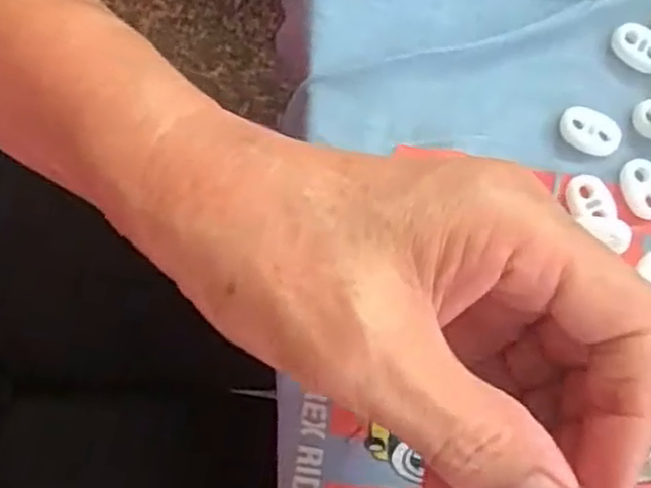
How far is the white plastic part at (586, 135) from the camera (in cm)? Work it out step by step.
Endpoints: (560, 119), (620, 146)
Actual size: about 2.4 cm
Size in the image = sqrt((620 - 560)^2 + (146 - 119)^2) = 66 px
Focal length: about 730 px
Distance = focal length * actual size / size in the image = 730 * 2.4 / 66 = 26.5 cm
